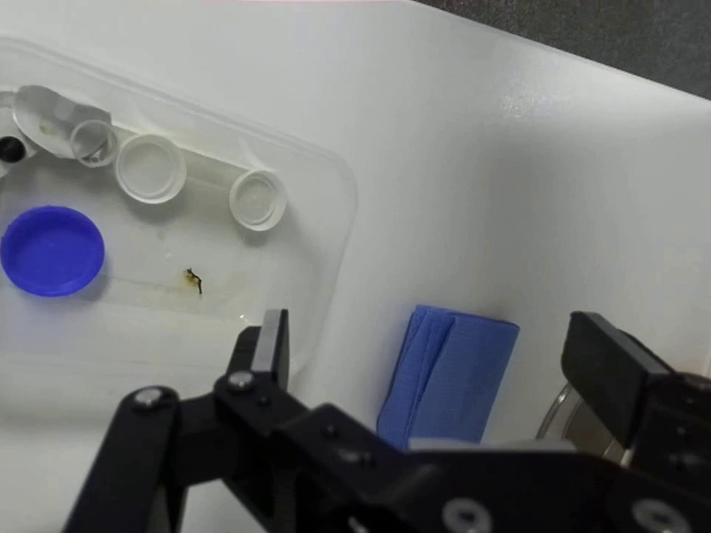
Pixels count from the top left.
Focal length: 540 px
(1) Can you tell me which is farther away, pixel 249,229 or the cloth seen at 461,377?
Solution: cloth seen at 461,377
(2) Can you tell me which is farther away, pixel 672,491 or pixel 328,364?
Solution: pixel 328,364
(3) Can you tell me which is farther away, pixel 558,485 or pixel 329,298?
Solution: pixel 329,298
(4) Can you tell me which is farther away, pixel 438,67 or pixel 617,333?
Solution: pixel 438,67
